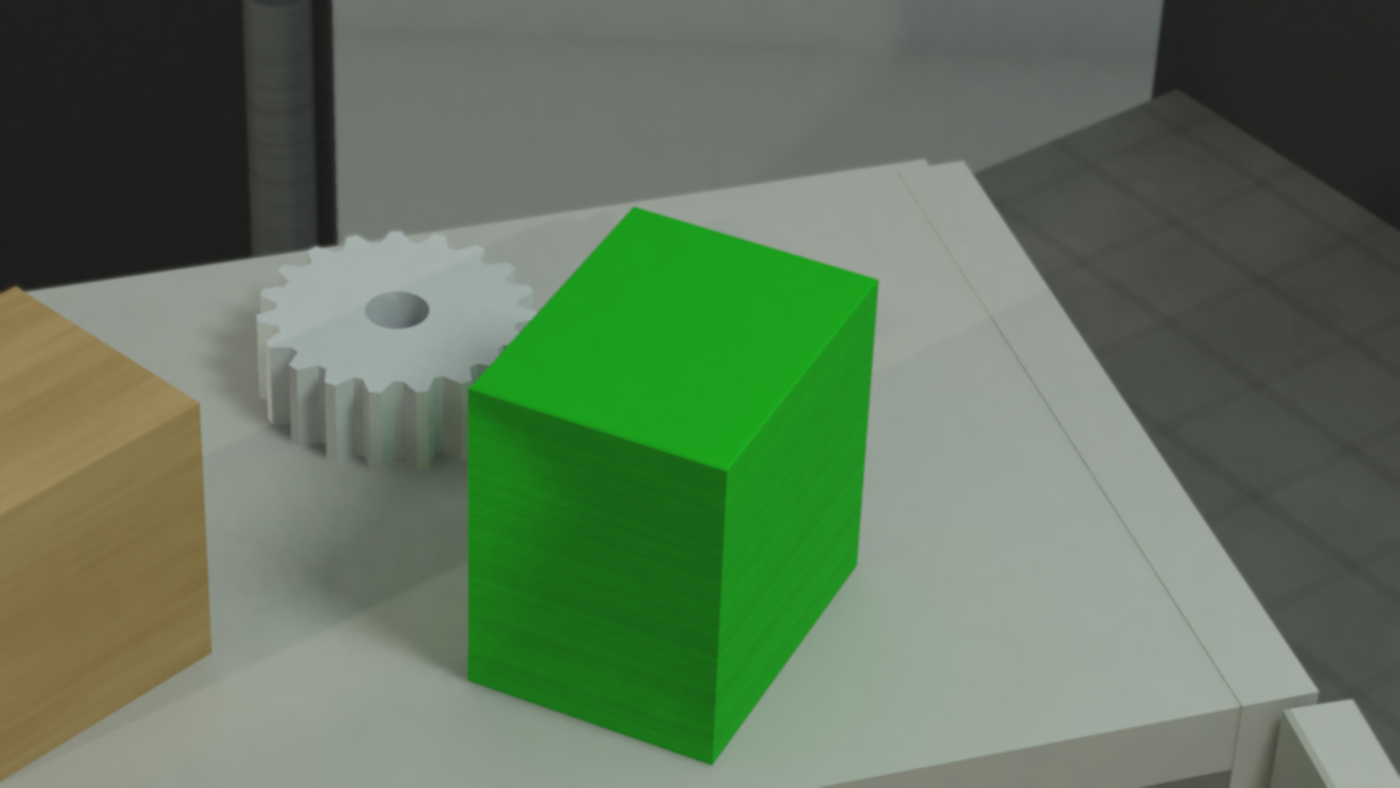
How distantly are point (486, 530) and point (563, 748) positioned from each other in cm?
4.3

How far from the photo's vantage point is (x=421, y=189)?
2963 millimetres

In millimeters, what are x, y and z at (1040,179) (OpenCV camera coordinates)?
(116, -73, 1353)

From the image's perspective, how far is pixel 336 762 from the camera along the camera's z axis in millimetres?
714

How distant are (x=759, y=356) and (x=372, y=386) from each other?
103mm

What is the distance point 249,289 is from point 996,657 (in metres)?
0.187

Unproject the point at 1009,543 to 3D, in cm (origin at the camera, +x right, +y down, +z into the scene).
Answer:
(6.0, 2.9, 77.2)

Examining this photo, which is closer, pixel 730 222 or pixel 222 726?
pixel 222 726

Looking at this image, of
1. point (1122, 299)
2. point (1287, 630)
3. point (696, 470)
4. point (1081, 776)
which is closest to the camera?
point (696, 470)

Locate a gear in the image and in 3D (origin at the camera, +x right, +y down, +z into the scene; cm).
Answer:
(385, 345), at (-6.2, -1.0, 78.5)

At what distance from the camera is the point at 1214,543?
0.774 m

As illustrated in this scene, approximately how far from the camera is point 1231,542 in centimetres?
119.6

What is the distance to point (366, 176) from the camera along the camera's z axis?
297.4cm

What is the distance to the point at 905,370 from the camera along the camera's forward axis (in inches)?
32.17

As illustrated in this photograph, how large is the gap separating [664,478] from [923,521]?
10.6 cm

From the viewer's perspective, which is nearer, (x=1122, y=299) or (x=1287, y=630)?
(x=1287, y=630)

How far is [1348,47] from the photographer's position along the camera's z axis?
4.343 ft

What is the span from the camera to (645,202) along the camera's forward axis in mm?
863
